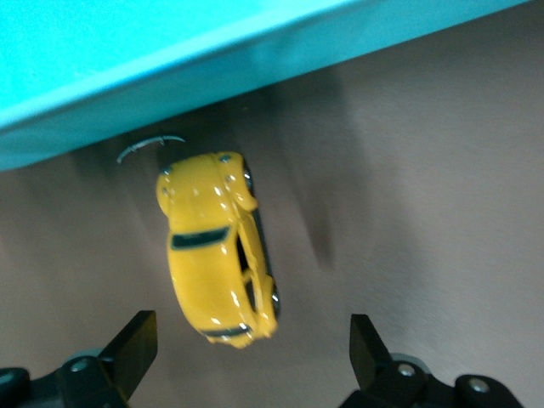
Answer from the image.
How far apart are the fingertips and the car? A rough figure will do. Distance from the claw tips to the car is estimated at 0.05 m.
